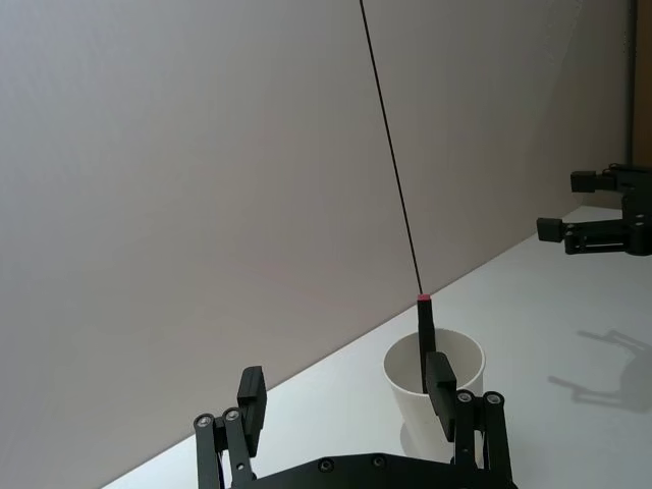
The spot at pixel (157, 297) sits 40.9 centimetres from the camera.
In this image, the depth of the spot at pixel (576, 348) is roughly 45.2 centimetres.
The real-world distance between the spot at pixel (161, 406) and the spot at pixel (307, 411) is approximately 15.8 centimetres.
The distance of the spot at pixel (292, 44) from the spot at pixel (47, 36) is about 22.5 centimetres.
